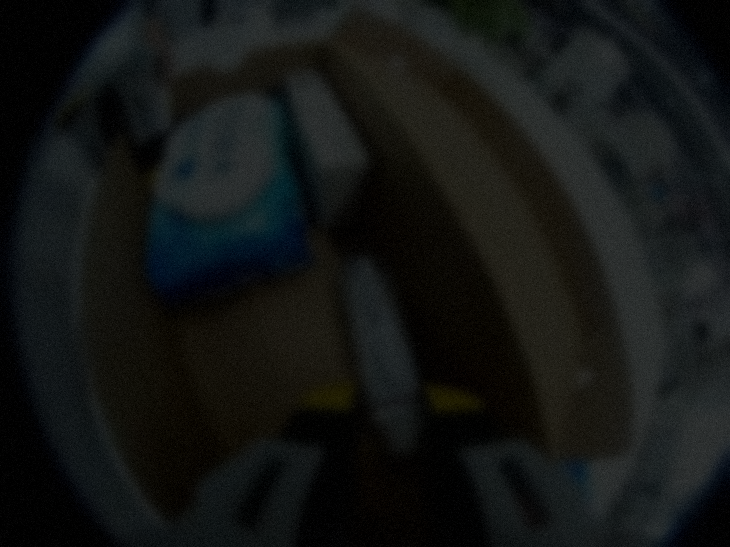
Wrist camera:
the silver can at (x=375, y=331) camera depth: 10cm
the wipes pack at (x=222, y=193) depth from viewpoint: 9cm
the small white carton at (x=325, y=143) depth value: 10cm
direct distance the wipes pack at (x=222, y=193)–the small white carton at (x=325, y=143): 6cm
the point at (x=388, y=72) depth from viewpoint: 13cm
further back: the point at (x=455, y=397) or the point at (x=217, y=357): The point at (x=217, y=357)
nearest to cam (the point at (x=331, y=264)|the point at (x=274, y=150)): The point at (x=274, y=150)
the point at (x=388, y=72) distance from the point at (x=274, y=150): 11cm
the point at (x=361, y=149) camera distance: 11cm
